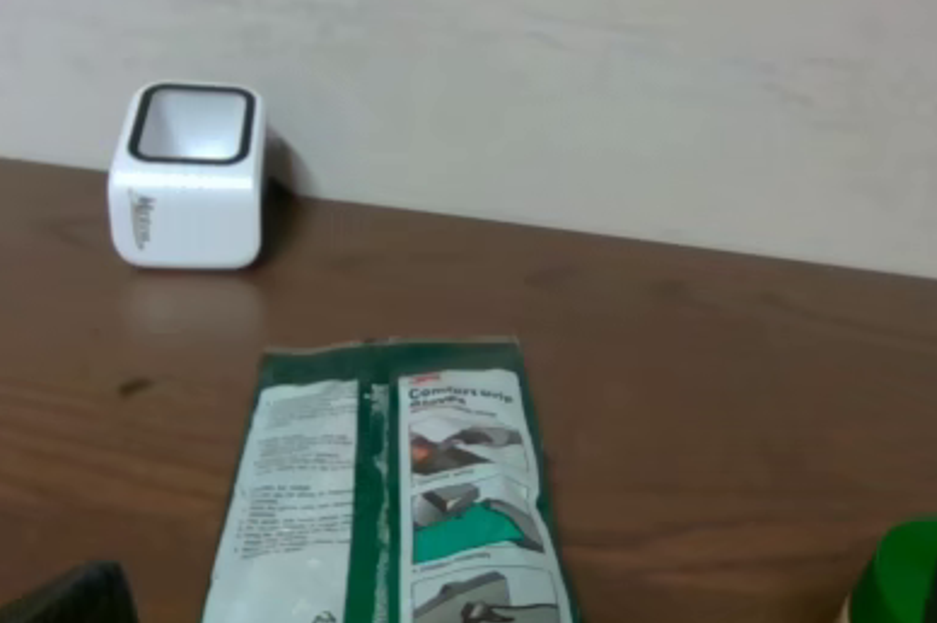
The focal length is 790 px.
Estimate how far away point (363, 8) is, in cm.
55.1
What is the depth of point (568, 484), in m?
0.367
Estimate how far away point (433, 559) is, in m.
0.284
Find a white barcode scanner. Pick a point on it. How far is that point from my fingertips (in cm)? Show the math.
Where the fingertips would meet: at (514, 622), depth ≈ 9.5 cm
White barcode scanner: at (182, 184), depth ≈ 47.3 cm
Ahead = object depth − fingertip depth = 47.3 − 9.5 = 37.8 cm
Right of the fingertips ≈ -20.2 cm
Down from the fingertips ≈ -12.5 cm
Straight-line distance = √(ahead² + right² + down²) = √(37.8² + (-20.2)² + (-12.5)²) = 44.6 cm
